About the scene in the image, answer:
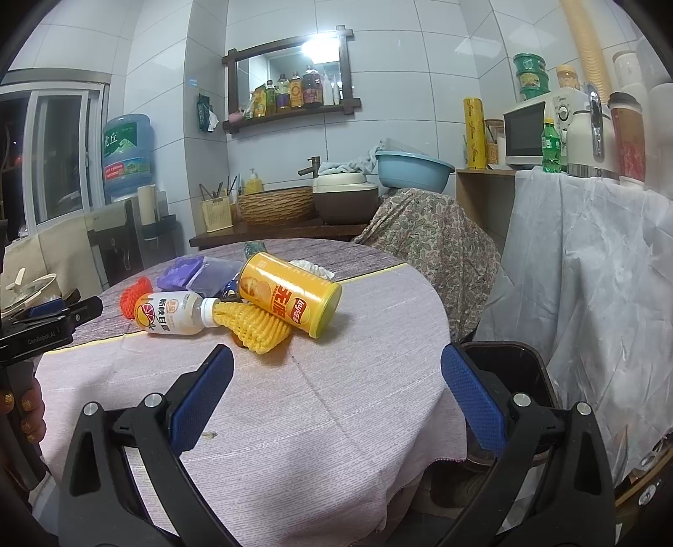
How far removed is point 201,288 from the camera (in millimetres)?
326

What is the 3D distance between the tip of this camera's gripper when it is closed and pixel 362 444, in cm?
10.6

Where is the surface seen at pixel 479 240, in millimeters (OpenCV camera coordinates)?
(564, -126, 916)

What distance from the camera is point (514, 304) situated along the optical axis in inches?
24.53

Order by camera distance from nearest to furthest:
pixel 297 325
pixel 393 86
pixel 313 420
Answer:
pixel 313 420 < pixel 297 325 < pixel 393 86

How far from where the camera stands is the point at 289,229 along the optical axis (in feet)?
3.159

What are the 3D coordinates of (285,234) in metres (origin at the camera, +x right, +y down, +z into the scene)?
(-0.199, -0.145, 0.967)

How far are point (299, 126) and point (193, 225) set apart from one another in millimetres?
759

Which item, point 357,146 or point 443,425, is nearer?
point 443,425

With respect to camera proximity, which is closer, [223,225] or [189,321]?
[189,321]

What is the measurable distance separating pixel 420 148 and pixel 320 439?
1.373 m

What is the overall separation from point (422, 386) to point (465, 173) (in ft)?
4.291

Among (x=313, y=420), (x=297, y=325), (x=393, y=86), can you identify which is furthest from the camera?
(x=393, y=86)

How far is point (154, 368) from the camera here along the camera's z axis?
0.245m

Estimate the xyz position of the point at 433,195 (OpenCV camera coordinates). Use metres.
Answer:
(0.348, -0.281, 0.870)

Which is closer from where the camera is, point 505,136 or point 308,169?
point 505,136

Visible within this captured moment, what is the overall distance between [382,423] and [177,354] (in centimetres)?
26.0

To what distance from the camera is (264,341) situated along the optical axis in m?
0.243

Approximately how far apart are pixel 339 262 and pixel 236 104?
4.230ft

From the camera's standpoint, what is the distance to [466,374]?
0.277 ft

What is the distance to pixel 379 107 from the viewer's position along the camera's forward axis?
3.775 ft

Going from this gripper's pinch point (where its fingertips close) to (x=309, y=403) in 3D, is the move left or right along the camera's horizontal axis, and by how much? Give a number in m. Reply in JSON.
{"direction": "left", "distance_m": 0.027}

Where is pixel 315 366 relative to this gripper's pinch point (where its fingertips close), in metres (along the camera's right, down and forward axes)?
(-0.024, 0.063, 0.131)

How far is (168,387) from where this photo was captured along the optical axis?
0.716 ft

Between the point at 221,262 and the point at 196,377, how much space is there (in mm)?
303

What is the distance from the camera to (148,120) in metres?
0.850

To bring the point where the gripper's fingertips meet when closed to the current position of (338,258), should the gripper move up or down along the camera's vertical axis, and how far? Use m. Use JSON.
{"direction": "up", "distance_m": 0.067}
